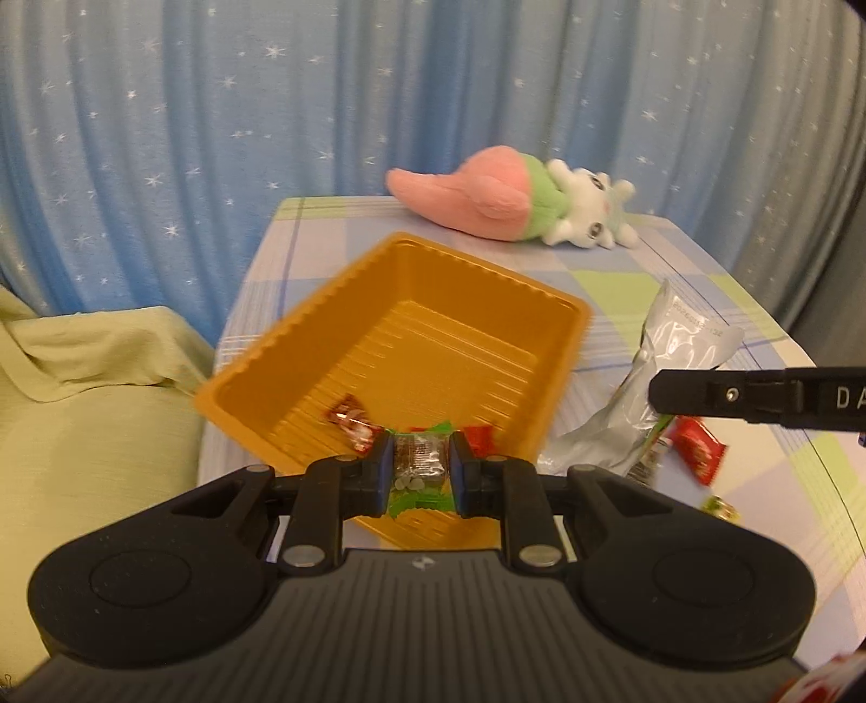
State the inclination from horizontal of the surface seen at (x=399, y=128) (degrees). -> 88
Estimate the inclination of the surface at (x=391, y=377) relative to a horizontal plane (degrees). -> 1
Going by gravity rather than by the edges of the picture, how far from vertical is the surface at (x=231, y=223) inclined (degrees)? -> 2
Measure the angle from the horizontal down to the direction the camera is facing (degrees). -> 44
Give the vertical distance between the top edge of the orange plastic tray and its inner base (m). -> 0.065
